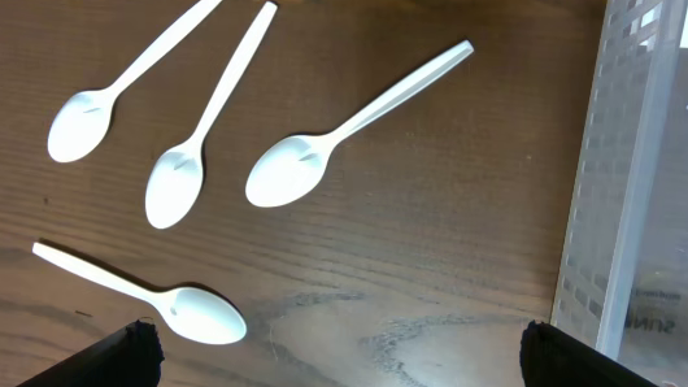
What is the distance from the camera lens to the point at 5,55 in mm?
295

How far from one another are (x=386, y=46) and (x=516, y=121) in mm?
91

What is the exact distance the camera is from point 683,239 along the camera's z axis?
247mm

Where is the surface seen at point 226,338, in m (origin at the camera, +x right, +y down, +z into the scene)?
(-0.082, 0.100, 0.289)

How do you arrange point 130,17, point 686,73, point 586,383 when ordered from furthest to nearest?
point 130,17 > point 686,73 > point 586,383

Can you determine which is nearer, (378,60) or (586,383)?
(586,383)

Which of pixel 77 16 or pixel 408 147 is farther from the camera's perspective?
pixel 77 16

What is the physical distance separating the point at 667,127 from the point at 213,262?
291 millimetres

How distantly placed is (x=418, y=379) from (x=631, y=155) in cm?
18.3

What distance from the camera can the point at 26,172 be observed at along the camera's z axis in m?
0.300

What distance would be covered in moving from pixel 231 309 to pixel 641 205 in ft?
0.791

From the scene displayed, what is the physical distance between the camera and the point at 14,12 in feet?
0.958

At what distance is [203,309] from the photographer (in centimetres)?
28.8

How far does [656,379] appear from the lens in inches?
10.01

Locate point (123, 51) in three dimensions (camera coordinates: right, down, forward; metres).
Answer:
(-0.150, -0.097, 0.284)

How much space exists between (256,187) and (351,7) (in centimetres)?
12.9

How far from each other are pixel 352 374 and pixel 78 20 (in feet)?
1.006

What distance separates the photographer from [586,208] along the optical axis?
23.1 centimetres

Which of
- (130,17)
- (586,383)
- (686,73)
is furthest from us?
(130,17)

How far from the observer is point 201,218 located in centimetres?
28.5

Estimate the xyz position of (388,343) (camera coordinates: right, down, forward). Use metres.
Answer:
(0.029, 0.098, 0.276)

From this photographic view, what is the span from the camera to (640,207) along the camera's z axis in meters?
0.172

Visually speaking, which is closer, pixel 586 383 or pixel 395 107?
pixel 586 383
